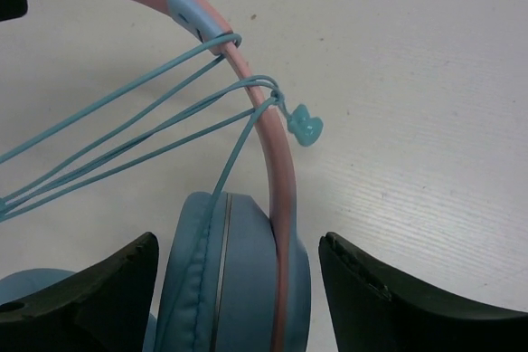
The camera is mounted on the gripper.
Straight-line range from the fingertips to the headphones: four centimetres.
